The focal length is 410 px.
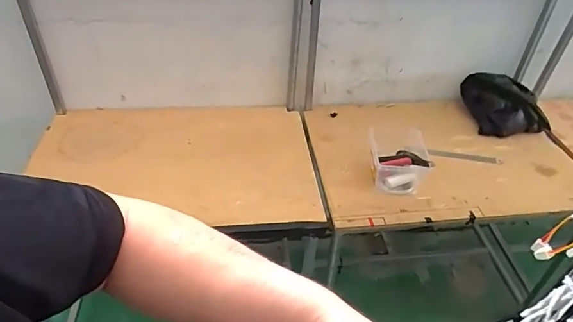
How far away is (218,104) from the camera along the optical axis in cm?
151.5

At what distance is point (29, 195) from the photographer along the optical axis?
0.303 metres

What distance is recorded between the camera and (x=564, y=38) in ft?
4.963

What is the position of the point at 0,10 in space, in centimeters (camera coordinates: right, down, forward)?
(-79.5, -41.7, 113.8)

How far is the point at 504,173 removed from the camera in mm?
1344

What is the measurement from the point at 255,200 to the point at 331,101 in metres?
0.626

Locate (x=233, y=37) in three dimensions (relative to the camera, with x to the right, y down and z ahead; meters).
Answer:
(-0.177, -0.413, 1.373)

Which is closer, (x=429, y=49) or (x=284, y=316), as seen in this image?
(x=284, y=316)

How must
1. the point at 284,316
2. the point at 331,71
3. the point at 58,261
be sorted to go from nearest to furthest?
the point at 58,261, the point at 284,316, the point at 331,71

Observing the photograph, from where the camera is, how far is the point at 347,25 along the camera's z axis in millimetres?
1447

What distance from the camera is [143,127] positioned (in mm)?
1353

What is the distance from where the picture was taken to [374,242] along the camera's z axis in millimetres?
1916

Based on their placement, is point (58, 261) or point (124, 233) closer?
point (58, 261)

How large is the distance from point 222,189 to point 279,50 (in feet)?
1.777

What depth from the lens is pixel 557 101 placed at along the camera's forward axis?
5.583 ft

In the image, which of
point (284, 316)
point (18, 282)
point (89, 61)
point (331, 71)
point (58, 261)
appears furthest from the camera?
point (331, 71)

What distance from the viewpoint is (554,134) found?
150.2 cm

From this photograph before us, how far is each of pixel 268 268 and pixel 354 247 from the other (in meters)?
1.594

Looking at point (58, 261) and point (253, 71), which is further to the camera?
point (253, 71)

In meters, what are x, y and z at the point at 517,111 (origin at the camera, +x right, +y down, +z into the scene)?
(0.833, -0.177, 1.478)

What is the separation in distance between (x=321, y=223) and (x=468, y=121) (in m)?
0.769

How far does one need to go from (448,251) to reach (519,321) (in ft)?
3.910

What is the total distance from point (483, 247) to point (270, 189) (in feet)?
3.902
